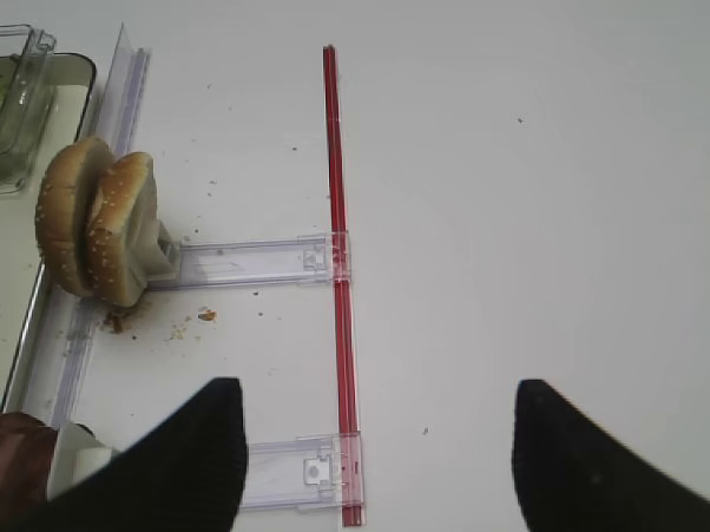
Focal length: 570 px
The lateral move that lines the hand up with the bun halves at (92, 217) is 13.2 cm to the left.
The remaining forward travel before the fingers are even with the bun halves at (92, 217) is 15.9 cm.
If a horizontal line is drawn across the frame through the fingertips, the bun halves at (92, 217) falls above it.
